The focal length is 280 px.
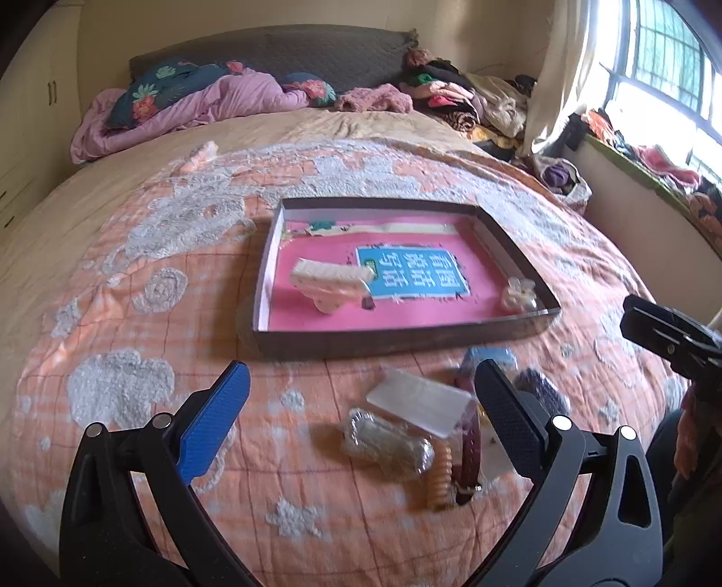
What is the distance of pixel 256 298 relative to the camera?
22.3cm

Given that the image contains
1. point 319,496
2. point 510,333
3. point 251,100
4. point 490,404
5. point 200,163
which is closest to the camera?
point 490,404

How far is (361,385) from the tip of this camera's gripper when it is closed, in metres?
0.094

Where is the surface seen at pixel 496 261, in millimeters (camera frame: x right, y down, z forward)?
(187, -36, 350)

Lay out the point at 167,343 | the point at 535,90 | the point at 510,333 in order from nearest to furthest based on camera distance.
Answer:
1. the point at 167,343
2. the point at 510,333
3. the point at 535,90

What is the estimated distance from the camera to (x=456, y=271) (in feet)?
1.066

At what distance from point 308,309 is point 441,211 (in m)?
0.257

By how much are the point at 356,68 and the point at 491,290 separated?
1928 millimetres

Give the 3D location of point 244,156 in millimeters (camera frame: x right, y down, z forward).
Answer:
(-291, -331, 600)

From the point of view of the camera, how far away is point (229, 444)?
6.45 inches

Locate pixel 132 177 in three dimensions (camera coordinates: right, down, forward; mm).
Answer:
(-657, -318, 553)

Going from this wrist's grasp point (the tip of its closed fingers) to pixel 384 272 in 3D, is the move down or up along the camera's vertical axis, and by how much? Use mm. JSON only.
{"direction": "up", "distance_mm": 52}

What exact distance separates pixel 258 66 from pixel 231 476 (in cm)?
208.2

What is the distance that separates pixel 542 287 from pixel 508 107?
5.466ft

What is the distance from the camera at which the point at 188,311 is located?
248 mm

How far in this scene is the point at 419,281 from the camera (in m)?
0.304

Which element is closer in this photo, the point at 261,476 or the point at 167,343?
the point at 261,476

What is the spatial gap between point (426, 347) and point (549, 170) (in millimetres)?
1593

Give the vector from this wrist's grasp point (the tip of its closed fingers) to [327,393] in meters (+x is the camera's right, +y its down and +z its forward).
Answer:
(-0.025, 0.047, 0.075)

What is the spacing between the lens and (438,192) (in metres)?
0.506

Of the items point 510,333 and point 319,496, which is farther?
point 510,333

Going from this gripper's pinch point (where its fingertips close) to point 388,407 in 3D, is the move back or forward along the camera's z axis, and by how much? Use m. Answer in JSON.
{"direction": "forward", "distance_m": 0.057}

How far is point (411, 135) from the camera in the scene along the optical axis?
0.902 meters

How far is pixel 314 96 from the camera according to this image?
47.13 inches

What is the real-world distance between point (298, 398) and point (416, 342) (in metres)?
0.106

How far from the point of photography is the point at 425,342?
0.228 m

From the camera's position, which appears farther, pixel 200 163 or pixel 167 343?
pixel 200 163
